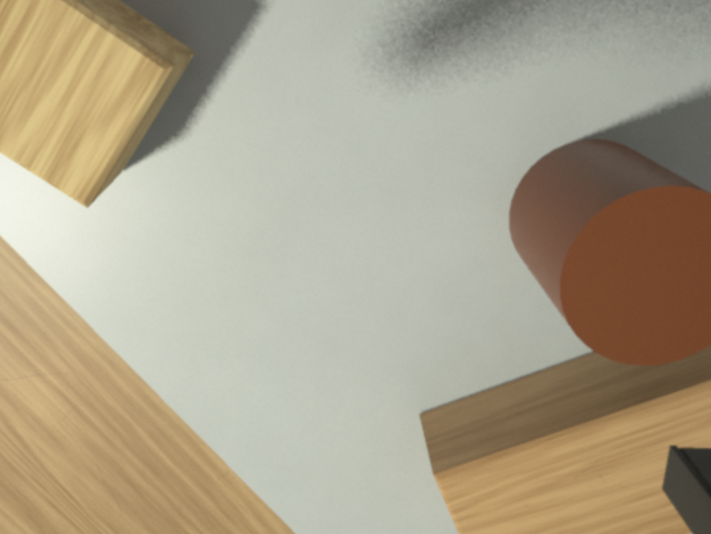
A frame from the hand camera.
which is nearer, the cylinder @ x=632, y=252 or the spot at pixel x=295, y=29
The cylinder @ x=632, y=252
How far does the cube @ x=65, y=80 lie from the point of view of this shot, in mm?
175 mm
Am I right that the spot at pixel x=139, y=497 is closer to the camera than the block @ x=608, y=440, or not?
Nope
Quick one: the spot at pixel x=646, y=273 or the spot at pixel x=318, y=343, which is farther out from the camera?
The spot at pixel x=318, y=343
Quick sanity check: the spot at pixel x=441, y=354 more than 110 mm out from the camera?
Yep
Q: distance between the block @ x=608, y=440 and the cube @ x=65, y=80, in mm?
155 mm
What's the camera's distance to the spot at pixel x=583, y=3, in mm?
212 mm
